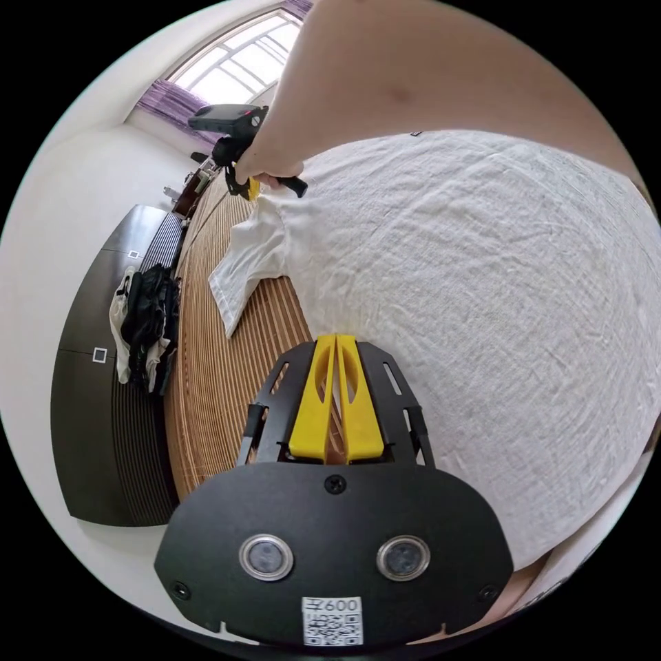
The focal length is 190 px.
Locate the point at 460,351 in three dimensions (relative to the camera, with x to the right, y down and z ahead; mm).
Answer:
(107, 12, 144)

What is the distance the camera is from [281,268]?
1.010 ft

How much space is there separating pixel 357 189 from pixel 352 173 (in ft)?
0.197

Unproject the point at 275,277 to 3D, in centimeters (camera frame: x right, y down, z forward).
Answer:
(-10.0, -10.2, 31.7)

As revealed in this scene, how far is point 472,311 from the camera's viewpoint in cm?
14.3

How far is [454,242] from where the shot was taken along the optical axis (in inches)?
6.28

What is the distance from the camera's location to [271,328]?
29.7 cm

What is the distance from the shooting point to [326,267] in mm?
250

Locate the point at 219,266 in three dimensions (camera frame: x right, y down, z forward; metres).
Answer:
(-0.322, -0.199, 0.475)

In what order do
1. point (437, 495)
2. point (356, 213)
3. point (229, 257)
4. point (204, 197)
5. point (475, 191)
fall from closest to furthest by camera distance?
point (437, 495), point (475, 191), point (356, 213), point (229, 257), point (204, 197)

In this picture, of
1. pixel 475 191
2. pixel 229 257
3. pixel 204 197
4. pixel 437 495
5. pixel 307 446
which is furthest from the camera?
pixel 204 197

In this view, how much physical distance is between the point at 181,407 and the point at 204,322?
0.989 ft

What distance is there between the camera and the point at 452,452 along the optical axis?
0.425ft

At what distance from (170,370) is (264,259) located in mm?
697

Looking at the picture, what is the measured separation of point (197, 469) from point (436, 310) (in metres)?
0.651

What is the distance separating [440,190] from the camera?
175 mm

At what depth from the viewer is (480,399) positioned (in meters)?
0.127

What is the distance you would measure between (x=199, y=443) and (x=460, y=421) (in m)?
0.561

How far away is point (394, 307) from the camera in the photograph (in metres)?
0.187

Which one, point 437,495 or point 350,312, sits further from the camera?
point 350,312

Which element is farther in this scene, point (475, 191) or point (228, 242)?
point (228, 242)

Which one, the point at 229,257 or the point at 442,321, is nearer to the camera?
the point at 442,321

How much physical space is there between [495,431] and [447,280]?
5.46 inches
